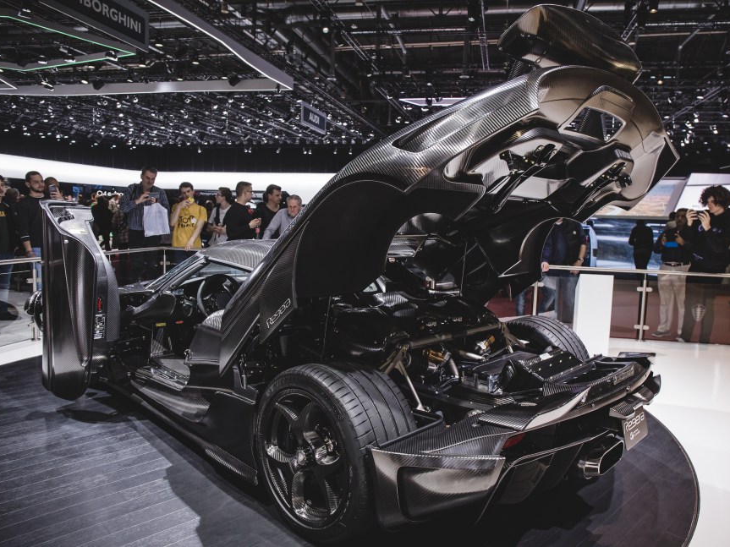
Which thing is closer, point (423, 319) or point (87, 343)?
point (423, 319)

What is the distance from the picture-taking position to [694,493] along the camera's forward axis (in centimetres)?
302

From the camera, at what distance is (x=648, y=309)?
6.80m

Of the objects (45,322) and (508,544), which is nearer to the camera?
(508,544)

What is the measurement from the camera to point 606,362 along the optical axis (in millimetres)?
2840

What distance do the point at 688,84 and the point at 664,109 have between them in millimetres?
2576

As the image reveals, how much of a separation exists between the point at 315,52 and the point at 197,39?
110 inches

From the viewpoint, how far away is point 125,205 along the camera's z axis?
23.9ft

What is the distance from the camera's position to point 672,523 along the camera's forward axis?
8.80 feet

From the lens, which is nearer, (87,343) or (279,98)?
(87,343)

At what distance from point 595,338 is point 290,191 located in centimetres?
1767

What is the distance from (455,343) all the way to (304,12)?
9343 millimetres

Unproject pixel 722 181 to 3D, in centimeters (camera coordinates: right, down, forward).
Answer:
(1192, -307, 1729)

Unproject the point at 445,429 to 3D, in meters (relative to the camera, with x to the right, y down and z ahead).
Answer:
(0.33, 0.65, 2.16)

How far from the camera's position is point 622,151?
218cm

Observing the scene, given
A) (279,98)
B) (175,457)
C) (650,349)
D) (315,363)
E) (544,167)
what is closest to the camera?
(544,167)

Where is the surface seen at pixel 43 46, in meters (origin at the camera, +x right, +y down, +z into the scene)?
(-7.91, -5.60, 12.67)

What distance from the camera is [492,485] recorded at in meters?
1.93

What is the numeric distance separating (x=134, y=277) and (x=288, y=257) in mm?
5973

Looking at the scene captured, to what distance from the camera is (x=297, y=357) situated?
2.98 m

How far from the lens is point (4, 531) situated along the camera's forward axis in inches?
98.9

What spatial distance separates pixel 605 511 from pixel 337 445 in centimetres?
157

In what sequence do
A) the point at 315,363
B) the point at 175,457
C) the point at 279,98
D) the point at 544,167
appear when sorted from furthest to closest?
the point at 279,98, the point at 175,457, the point at 315,363, the point at 544,167
